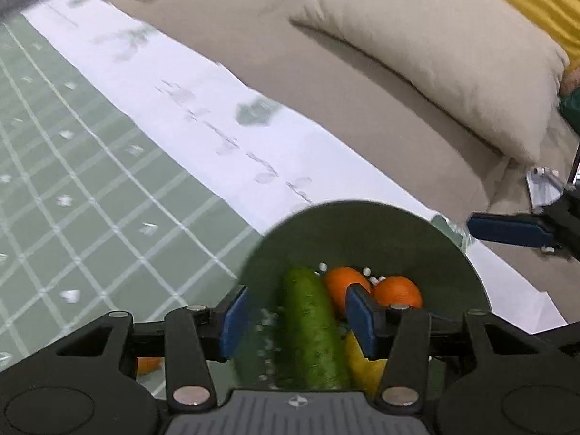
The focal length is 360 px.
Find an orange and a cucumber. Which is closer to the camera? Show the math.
Orange: pixel (336, 286), depth ≈ 27.3 cm
Cucumber: pixel (319, 365), depth ≈ 21.7 cm
Comparison: 21.7 < 27.3
Answer: cucumber
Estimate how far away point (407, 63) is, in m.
0.452
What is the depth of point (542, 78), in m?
0.447
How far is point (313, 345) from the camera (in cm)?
22.7
